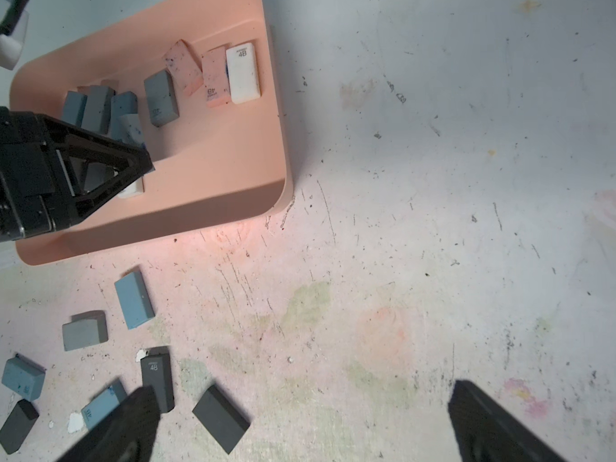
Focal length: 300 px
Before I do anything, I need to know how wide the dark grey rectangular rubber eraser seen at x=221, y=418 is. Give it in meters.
Around 0.029 m
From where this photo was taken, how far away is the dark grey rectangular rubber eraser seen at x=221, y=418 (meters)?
Around 0.250 m
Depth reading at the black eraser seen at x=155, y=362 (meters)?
Around 0.271 m
